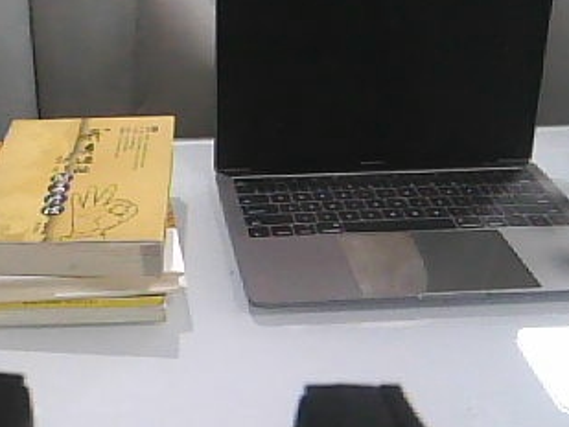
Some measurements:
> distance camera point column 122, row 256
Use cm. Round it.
62 cm
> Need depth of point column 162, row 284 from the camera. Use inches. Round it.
25 in
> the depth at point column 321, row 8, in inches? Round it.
32 in
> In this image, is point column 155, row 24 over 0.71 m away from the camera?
yes
